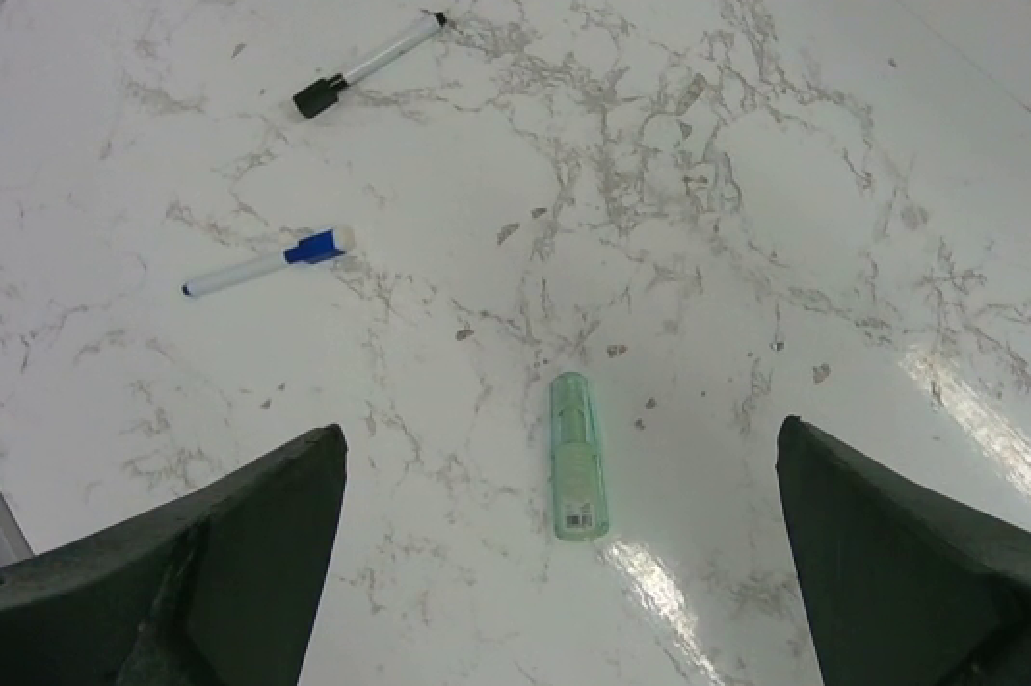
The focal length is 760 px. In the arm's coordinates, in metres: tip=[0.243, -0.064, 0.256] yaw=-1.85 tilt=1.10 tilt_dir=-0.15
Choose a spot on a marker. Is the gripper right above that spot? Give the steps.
Marker: at (313, 99)
Spot straight below the gripper: (677, 475)
Gap right in the image ≈ -0.208 m
Gap up in the image ≈ 0.223 m
Image right, in the arm's axes = (cos(yaw), sin(yaw)) = (cos(-1.85), sin(-1.85)) = (-0.276, -0.961)
Image up, in the arm's axes = (-sin(yaw), cos(yaw)) = (0.961, -0.276)
Move = gap right * image right + gap up * image up = -0.208 * (-0.276, -0.961) + 0.223 * (0.961, -0.276) = (0.272, 0.138) m
Goal = tip + move = (0.243, -0.064) + (0.272, 0.138) = (0.515, 0.074) m
Distance to move = sqrt(0.272^2 + 0.138^2) = 0.305 m
Lined up (within 0.02 m)? 0.305 >= 0.02, so no
